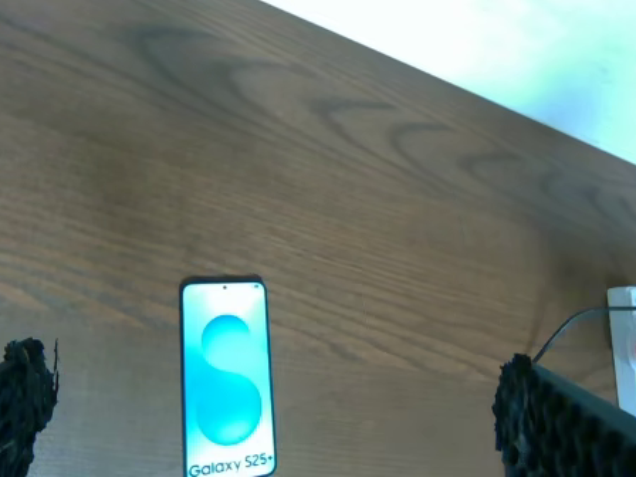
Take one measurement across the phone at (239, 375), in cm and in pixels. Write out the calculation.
Real span ≈ 7.4 cm
Edges: (181, 377), (271, 375)
Span in the image = sqrt((271 - 181)^2 + (377 - 375)^2) = 90 px
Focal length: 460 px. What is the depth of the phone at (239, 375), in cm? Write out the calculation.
Distance = focal length * real span / span in the image = 460 * 7.4 / 90 = 37.8 cm
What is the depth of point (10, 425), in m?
0.085
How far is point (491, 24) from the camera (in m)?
0.478
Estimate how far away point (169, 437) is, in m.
0.354
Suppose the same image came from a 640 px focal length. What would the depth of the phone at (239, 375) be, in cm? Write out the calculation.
Distance = focal length * real span / span in the image = 640 * 7.4 / 90 = 52.6 cm
